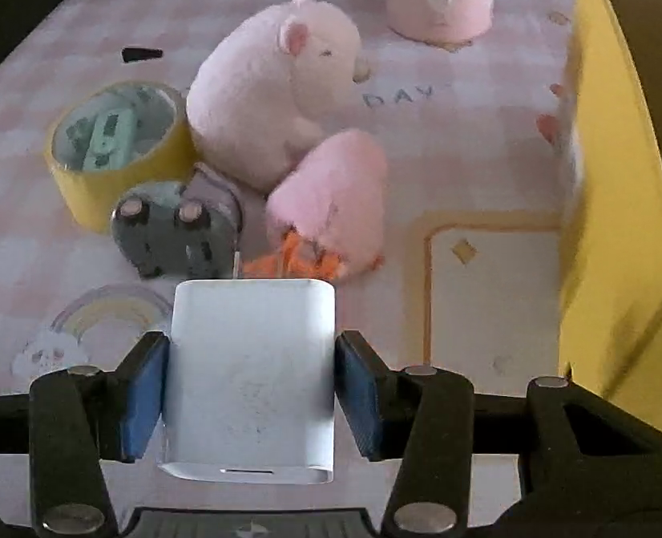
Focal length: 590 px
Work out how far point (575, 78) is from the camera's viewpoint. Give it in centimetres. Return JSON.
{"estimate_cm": 29.2}

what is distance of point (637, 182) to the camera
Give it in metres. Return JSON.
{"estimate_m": 0.174}

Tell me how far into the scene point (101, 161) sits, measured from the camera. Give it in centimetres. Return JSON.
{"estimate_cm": 31.0}

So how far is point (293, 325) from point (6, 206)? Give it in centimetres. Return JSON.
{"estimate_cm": 29.2}

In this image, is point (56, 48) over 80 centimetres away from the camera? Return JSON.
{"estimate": false}

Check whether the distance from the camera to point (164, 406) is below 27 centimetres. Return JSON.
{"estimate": true}

